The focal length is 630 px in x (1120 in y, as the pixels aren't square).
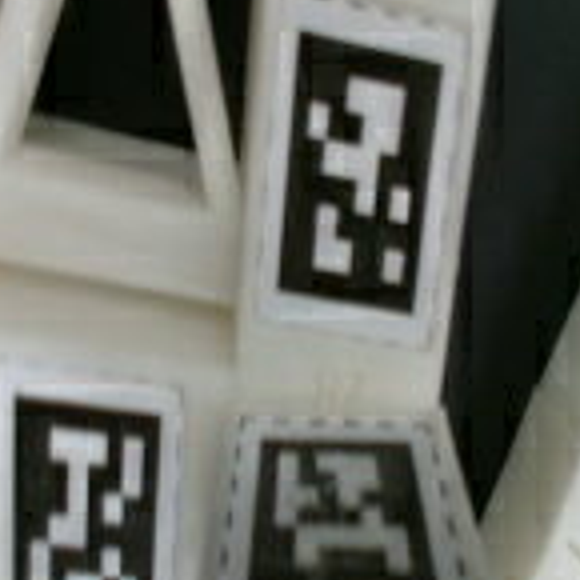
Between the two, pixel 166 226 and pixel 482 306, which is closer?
pixel 166 226

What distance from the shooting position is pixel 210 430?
0.105 metres

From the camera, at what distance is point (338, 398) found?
106 millimetres

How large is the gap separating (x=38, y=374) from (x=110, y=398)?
1.1cm

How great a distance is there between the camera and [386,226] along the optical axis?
0.103 meters

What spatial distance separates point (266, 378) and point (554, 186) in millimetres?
110

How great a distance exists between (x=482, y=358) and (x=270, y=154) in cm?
10.7

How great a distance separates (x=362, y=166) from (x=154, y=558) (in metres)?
0.051

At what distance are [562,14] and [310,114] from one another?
10.3 centimetres

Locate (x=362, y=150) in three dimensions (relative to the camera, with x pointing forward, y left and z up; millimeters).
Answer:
(101, -11, 13)

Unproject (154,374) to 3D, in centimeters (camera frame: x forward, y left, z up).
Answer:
(10.2, 2.2, -0.8)

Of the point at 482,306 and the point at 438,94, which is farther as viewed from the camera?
the point at 482,306

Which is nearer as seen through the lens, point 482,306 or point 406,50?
point 406,50

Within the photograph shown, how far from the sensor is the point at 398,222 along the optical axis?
0.339ft

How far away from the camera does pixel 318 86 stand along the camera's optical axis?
99mm

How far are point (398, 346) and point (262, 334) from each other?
0.023 metres

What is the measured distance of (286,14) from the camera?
0.097m

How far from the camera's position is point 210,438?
0.105 meters

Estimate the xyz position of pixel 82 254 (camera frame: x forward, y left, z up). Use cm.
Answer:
(10.6, 3.5, 0.3)

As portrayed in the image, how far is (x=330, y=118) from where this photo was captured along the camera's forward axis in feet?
0.328

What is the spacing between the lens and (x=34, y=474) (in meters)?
0.102
